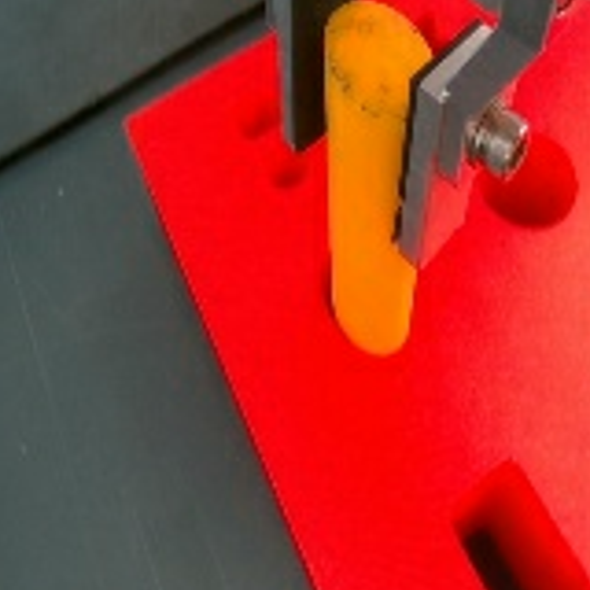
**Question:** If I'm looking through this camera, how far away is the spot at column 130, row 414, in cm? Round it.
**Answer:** approximately 24 cm

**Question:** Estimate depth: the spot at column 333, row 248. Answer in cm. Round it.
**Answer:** approximately 16 cm

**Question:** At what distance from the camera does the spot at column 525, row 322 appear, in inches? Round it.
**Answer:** approximately 7 in

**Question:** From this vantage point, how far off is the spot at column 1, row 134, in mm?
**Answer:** approximately 299 mm

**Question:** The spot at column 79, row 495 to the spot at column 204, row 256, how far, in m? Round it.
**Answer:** approximately 0.09 m

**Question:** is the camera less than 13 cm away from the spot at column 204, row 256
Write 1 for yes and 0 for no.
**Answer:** 0

